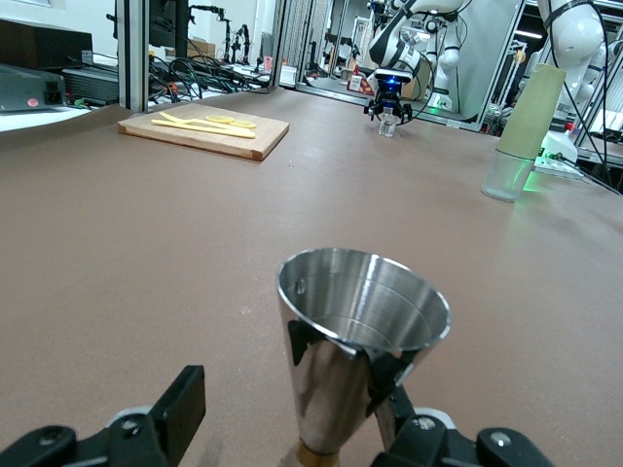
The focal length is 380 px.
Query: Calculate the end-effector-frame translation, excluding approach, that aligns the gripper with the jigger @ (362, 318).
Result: Right 1.0 inches, up 1.6 inches.
